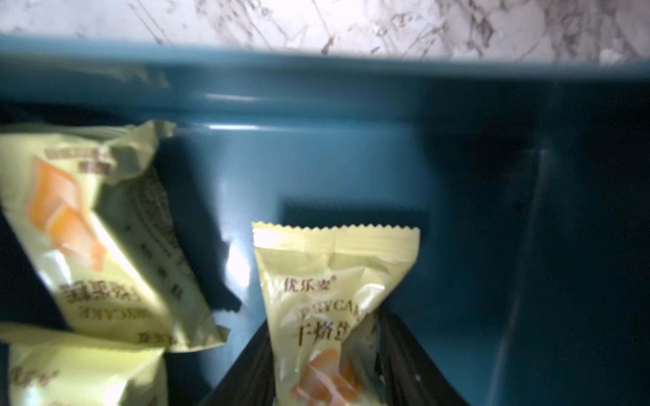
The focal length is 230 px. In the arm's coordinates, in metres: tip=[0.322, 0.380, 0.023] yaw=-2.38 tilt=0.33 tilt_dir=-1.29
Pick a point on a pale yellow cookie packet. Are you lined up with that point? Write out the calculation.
Pale yellow cookie packet: pixel (66, 368)
Spot straight below the gripper: (328, 331)
Offset right in the picture ≈ -0.077 m
Offset up in the picture ≈ 0.012 m, ignoring height (the point only appears below the landing spot because of the viewpoint)
Picture right, in the arm's axes = (cos(yaw), sin(yaw)) = (cos(-2.38), sin(-2.38)) = (-0.724, -0.690)
Picture up, in the arm's axes = (-sin(yaw), cos(yaw)) = (0.690, -0.724)
Move = offset right × picture right + offset up × picture up = -0.077 × (-0.724, -0.690) + 0.012 × (0.690, -0.724) = (0.064, 0.044) m
New position = tip + move = (0.322, 0.380) + (0.064, 0.044) = (0.386, 0.424) m
Length of the move = √(0.064² + 0.044²) = 0.078 m
Lined up (within 0.02 m)? 0.078 ≥ 0.02, so no
